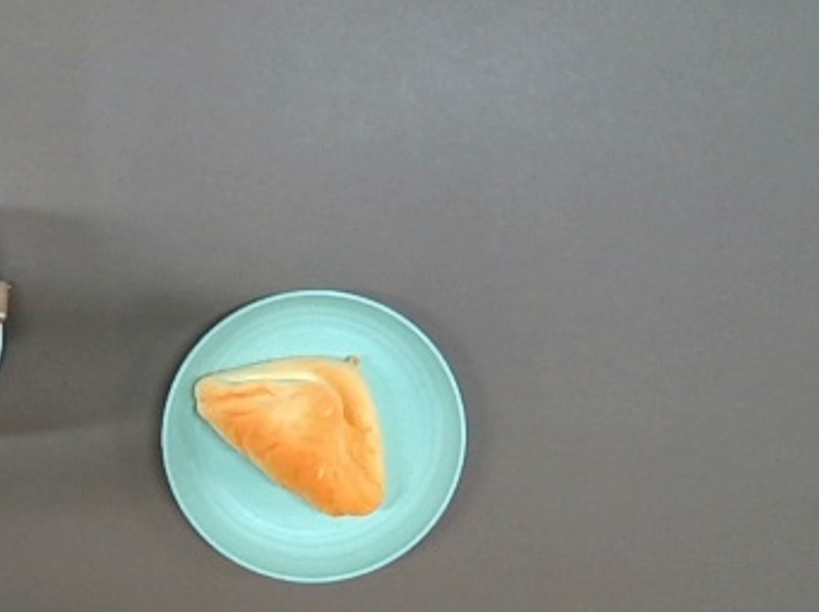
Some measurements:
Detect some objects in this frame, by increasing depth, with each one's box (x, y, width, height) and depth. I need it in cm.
golden bread pastry: [195, 358, 192, 158]; 58.2 cm
light green plate: [161, 290, 305, 293]; 62.8 cm

